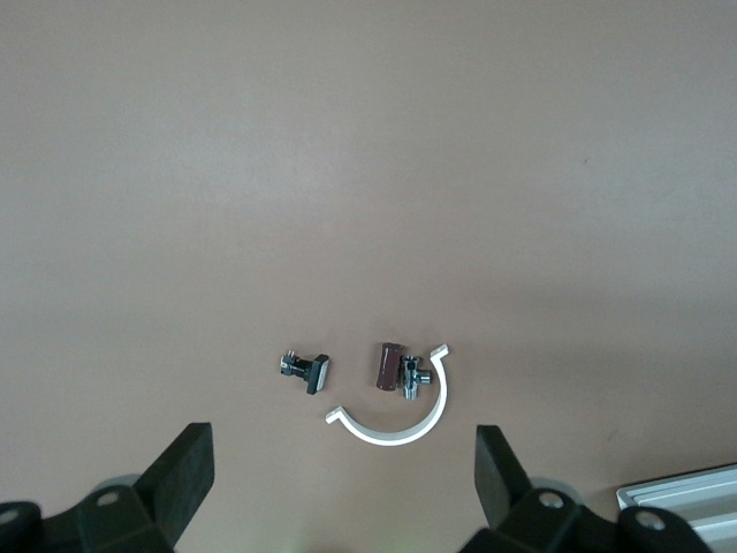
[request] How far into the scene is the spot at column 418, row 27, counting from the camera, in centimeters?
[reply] 56.7
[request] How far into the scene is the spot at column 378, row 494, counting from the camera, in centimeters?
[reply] 66.0
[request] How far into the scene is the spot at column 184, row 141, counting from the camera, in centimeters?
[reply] 60.4
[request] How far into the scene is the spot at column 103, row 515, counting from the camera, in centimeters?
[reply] 9.8
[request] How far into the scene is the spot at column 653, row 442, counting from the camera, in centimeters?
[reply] 62.5
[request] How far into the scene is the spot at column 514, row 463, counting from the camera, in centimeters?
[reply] 12.4
